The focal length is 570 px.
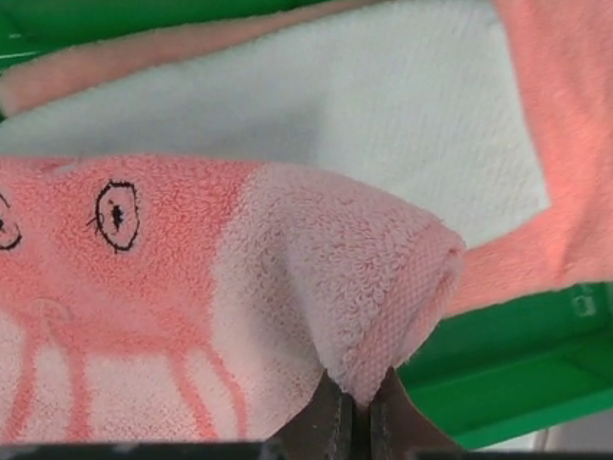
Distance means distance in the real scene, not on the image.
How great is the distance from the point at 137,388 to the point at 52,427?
0.106 ft

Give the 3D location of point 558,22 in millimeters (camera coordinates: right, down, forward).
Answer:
(137, -114, 300)

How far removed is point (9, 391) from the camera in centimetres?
20.5

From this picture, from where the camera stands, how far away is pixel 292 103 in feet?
0.934

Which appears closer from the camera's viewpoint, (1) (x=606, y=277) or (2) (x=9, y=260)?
(2) (x=9, y=260)

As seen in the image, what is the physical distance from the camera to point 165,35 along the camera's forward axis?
284 mm

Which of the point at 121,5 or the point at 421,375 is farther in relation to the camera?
the point at 421,375

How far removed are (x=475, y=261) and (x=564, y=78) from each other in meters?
0.116

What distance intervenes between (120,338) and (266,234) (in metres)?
0.076

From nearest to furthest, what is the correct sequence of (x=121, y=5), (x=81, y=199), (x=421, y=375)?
(x=81, y=199)
(x=121, y=5)
(x=421, y=375)

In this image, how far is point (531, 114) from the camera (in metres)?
0.313

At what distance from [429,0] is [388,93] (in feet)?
0.165

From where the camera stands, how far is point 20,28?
0.885 feet

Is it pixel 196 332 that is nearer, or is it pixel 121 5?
pixel 196 332

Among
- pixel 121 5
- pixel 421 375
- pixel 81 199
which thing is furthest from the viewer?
pixel 421 375

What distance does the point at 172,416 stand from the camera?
19.8 cm

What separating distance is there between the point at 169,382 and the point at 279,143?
0.135 m

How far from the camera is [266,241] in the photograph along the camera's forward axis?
16.5 centimetres

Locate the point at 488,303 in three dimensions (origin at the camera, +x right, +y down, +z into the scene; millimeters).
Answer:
(114, 46, 340)

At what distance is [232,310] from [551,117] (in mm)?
232

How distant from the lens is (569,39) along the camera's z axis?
30.3 centimetres

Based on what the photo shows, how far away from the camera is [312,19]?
28.5 centimetres

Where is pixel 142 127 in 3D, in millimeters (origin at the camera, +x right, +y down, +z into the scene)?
(-77, -48, 274)
